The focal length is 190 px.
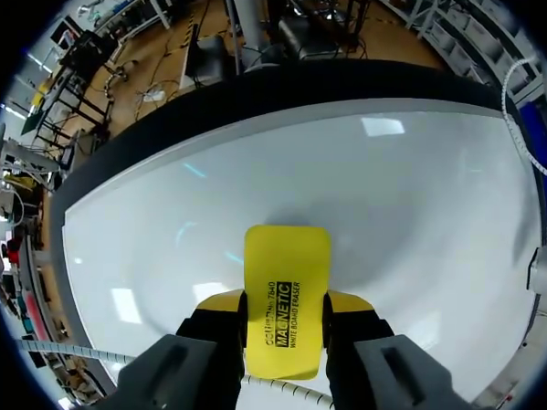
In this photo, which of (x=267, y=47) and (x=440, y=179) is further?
(x=267, y=47)

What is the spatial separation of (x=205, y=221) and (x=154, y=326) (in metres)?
0.123

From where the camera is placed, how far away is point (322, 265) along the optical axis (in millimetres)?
96

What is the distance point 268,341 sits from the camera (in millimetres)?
90

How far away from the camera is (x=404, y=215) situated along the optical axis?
0.403 feet

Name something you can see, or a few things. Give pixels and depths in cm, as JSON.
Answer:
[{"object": "whiteboard", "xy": [399, 196], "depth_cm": 12.5}, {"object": "eraser", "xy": [285, 278], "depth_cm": 9.6}]

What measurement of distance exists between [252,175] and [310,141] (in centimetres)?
5.0

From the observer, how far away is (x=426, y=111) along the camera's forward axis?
131 millimetres

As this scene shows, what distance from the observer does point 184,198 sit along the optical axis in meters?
0.145

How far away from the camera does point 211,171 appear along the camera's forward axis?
14.5cm

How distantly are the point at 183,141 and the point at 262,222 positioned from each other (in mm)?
103

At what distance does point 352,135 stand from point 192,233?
0.147m

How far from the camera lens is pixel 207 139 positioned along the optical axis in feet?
0.491

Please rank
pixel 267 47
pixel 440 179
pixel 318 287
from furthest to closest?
pixel 267 47 > pixel 440 179 > pixel 318 287

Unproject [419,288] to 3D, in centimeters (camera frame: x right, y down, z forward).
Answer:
(11.8, 6.8, 11.3)

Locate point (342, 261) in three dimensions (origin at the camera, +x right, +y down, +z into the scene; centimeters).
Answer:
(4.8, 4.0, 12.5)

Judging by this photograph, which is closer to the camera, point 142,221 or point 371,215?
point 371,215

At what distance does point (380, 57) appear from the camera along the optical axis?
946 mm
